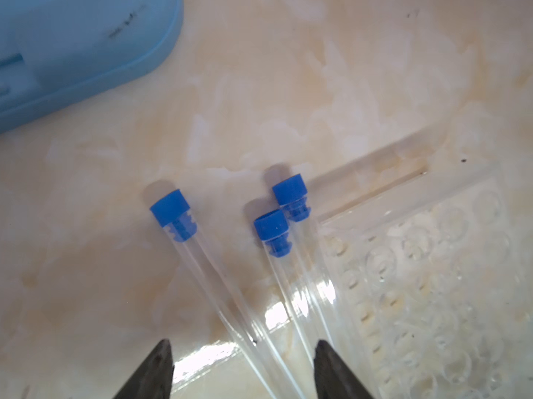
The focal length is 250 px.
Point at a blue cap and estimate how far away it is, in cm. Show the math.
Pixel: (271, 225)
Edge pixels: (266, 213), (283, 255)
Apparent size = sqrt((283 - 266)**2 + (255 - 213)**2) = 45 px
Real size ~ 2.1 cm
Distance from the camera = focal length * real size / apparent size = 250 * 2.1 / 45 = 11.7 cm
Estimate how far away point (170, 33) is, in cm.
11.3
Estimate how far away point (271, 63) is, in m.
0.128
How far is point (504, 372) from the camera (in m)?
0.154
